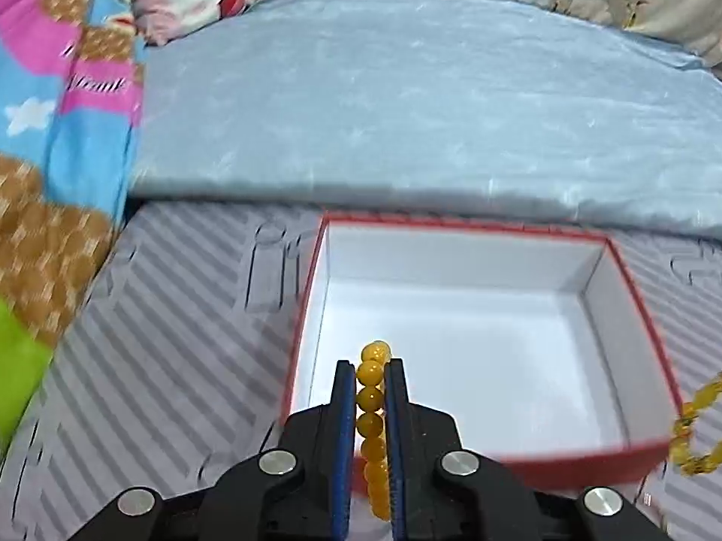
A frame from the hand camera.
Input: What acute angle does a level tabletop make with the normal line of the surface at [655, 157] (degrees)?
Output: 89°
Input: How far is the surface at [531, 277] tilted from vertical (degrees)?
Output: 5°
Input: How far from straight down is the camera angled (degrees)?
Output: 46°
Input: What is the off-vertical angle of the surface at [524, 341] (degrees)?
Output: 89°
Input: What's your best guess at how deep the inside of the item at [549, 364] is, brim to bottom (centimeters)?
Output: 6 centimetres
